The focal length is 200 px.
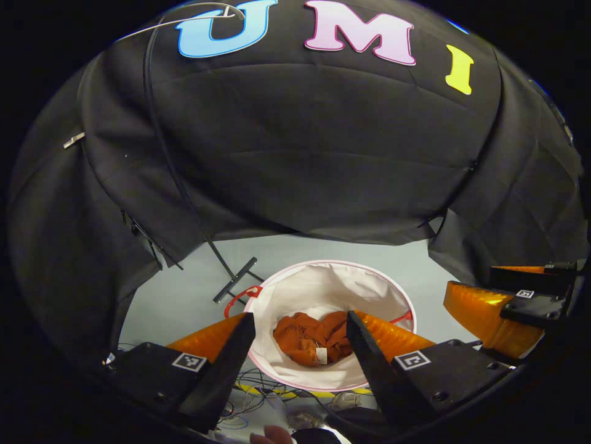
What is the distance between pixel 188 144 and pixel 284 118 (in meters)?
0.332

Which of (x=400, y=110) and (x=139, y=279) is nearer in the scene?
(x=400, y=110)

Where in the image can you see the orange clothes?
[313, 338]

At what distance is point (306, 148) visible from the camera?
595mm

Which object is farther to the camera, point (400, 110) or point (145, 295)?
point (145, 295)

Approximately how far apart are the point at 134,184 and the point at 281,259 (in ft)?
2.790

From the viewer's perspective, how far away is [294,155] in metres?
0.613

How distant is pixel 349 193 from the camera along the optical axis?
2.482 ft

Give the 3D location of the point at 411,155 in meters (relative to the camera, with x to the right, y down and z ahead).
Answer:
(0.422, -0.281, 0.591)

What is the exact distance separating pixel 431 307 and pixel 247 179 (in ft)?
3.700

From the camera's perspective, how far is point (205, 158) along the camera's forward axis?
59.9 centimetres

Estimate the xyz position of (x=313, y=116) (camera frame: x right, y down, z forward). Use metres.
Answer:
(0.052, -0.353, 0.500)

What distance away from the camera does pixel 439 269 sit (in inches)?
34.41

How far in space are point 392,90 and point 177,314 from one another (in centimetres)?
143.6

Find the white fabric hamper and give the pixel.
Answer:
[330,290]

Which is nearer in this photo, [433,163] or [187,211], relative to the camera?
[433,163]

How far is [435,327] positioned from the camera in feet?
2.258

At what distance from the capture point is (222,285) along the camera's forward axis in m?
0.927

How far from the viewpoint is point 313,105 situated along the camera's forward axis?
0.469 m
